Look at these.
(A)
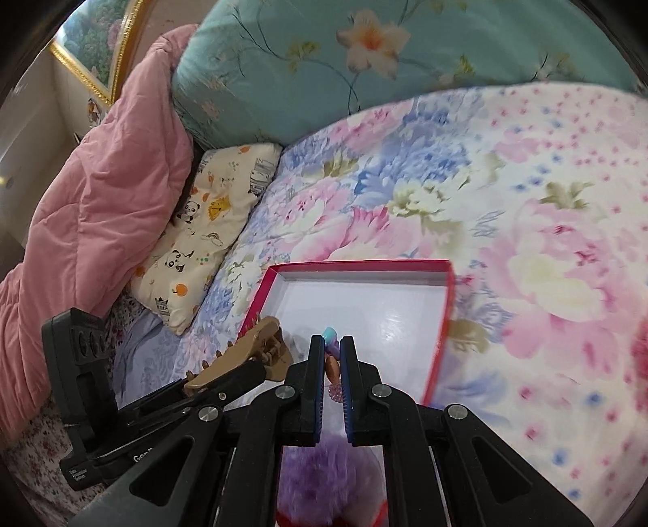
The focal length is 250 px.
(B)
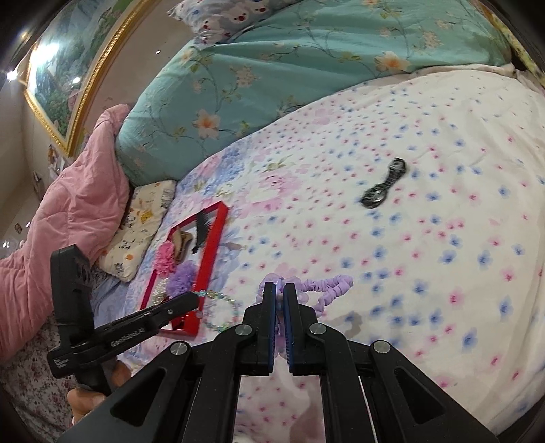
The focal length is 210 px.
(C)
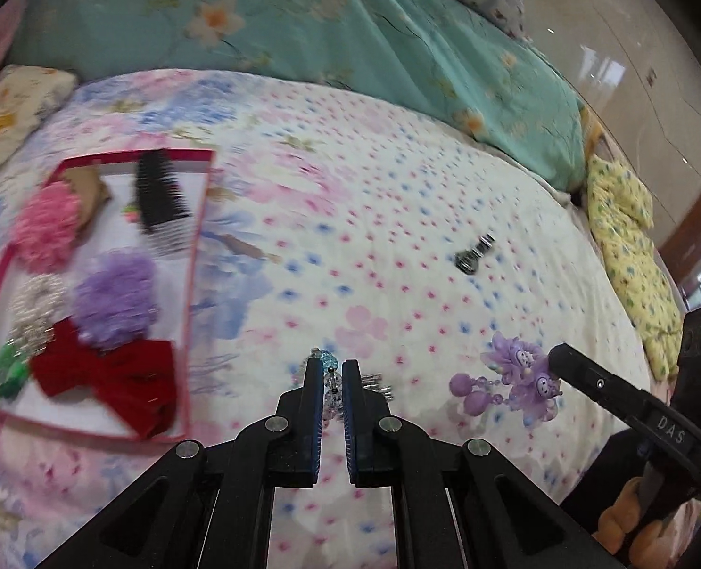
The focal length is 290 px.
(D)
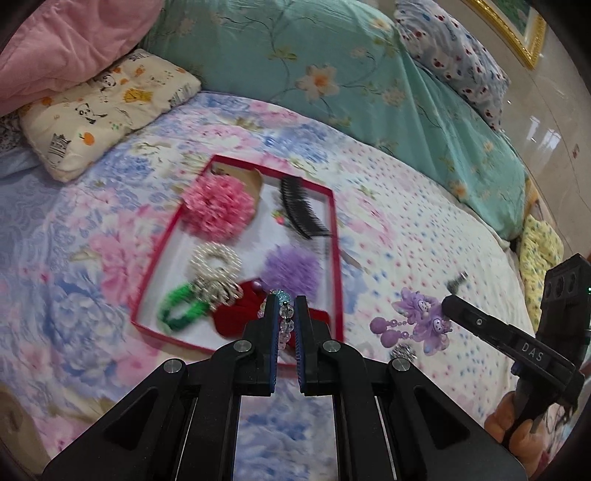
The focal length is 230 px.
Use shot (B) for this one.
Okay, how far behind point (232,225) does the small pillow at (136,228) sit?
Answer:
around 28.7 centimetres
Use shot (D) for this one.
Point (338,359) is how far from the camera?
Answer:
around 7.1 centimetres
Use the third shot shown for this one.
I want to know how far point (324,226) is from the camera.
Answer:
around 30.3 centimetres
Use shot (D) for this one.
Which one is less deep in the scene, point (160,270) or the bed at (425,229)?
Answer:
point (160,270)
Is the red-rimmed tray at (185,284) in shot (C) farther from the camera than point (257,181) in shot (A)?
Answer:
nope
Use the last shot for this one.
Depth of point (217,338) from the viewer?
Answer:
around 20.9 centimetres
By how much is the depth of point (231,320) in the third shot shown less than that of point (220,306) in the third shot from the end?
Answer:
9.6 centimetres
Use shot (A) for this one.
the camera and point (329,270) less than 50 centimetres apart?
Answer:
yep
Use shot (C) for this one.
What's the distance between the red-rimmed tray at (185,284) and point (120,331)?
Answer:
around 7.3 centimetres
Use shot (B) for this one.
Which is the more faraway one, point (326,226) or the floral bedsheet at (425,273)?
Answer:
point (326,226)
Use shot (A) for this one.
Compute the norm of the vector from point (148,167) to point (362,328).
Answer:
around 55.0 centimetres
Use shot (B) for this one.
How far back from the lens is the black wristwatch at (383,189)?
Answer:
around 24.3 centimetres
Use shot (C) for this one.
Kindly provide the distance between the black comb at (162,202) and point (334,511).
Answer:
around 29.8 centimetres
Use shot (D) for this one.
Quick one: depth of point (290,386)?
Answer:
around 19.9 centimetres
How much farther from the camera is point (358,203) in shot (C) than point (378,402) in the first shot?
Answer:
28.6 centimetres
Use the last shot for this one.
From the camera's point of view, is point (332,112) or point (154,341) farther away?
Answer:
point (332,112)
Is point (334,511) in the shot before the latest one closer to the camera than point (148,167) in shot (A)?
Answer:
yep
